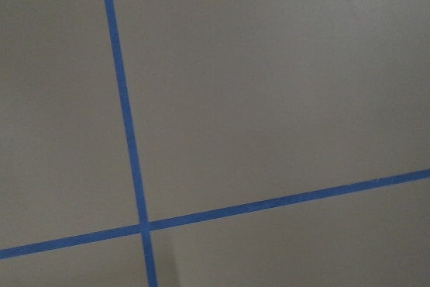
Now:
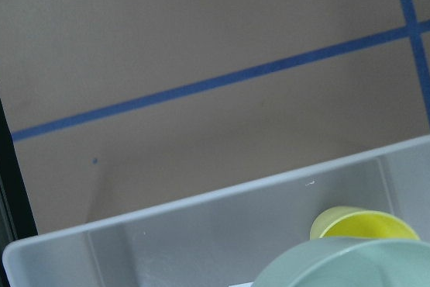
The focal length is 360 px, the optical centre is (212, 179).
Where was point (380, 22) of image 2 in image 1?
[116, 220]
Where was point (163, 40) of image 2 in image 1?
out of view
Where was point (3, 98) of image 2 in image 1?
out of view
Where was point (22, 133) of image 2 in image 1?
out of view
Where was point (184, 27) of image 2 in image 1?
out of view
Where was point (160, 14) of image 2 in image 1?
out of view
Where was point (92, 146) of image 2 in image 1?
out of view
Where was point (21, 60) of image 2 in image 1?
out of view
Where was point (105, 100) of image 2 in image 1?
out of view
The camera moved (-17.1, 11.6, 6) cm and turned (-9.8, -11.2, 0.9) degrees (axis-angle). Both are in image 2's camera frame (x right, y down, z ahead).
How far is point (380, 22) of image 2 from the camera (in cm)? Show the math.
Match in image 1: (116, 220)
Lens distortion: small
Corrected for the turn = (116, 220) rotated by (9.8, 11.2, -0.9) degrees = (189, 159)
Shift in x = 189 - 380 = -191 px
Pixels from centre = 189 - 212 = -23 px
Depth = (focal length * move right - pixels from centre * move ahead) / shift = (360 * (-17.1) - (-23) * 6) / (-191) = (-6156 - (-138)) / (-191) = -6018 / (-191) = 31.5 cm
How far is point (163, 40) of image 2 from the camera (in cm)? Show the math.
Match in image 1: out of view, so can't triangulate
Depth by eye: about 33.8 cm
